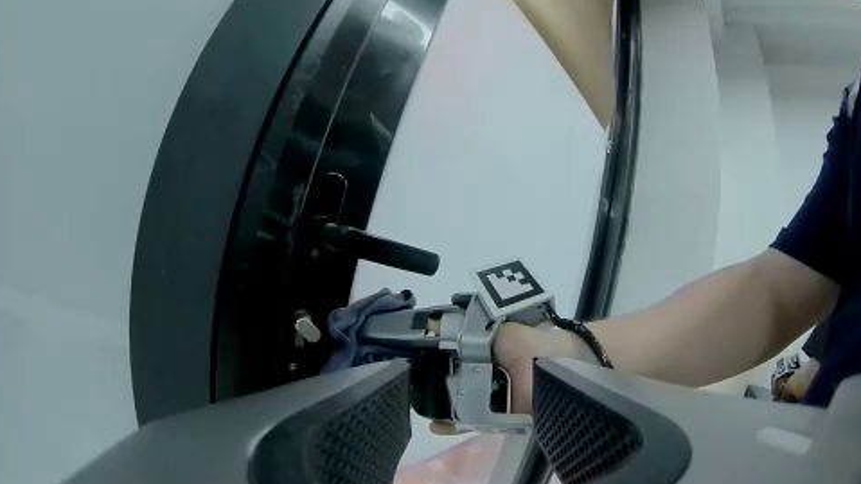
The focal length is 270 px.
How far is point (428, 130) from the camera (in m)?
0.33
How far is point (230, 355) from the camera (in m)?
0.17
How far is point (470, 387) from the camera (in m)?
0.20
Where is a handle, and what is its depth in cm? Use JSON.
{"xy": [376, 254], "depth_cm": 22.9}
